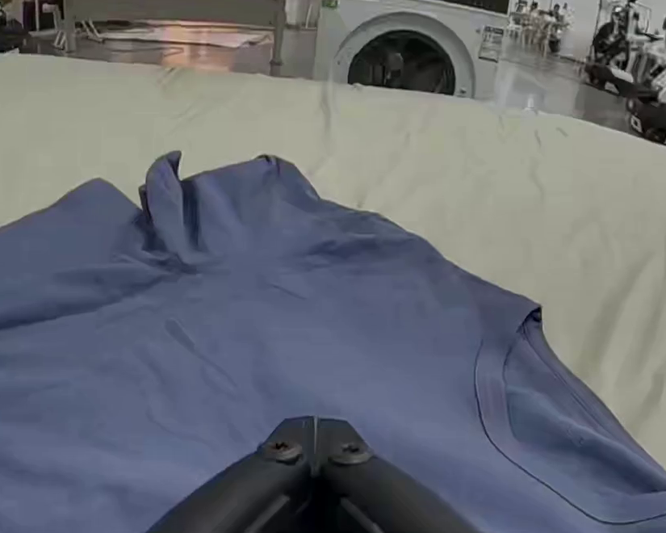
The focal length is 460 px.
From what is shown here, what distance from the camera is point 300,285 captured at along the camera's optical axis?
33.1cm

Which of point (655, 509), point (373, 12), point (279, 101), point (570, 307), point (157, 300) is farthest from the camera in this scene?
point (373, 12)

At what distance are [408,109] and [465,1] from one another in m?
0.739

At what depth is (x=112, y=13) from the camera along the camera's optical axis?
3.849 feet

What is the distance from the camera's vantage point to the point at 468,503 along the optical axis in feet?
0.685

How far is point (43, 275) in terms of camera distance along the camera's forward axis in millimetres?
294

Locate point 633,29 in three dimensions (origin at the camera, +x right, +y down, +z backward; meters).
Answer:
(4.201, -3.131, -4.870)

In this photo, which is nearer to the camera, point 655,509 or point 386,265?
point 655,509

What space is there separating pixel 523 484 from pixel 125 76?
881mm

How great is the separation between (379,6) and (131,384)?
1312 millimetres

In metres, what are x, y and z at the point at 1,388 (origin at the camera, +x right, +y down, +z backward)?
(-0.190, 0.075, -0.216)

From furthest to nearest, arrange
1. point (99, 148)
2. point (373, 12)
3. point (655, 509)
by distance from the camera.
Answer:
point (373, 12)
point (99, 148)
point (655, 509)

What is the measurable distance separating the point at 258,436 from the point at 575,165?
609mm

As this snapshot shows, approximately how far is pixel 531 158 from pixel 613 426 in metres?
0.453

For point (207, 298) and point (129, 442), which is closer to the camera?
point (129, 442)

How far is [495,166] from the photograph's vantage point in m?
0.560

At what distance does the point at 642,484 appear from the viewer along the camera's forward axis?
20.8cm

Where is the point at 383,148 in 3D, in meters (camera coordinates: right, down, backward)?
(0.064, -0.149, -0.566)

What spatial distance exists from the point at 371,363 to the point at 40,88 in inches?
29.42

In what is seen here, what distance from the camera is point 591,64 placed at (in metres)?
5.521

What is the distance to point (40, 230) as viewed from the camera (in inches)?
13.06

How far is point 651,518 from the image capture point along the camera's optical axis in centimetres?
19.1

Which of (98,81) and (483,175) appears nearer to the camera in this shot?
(483,175)
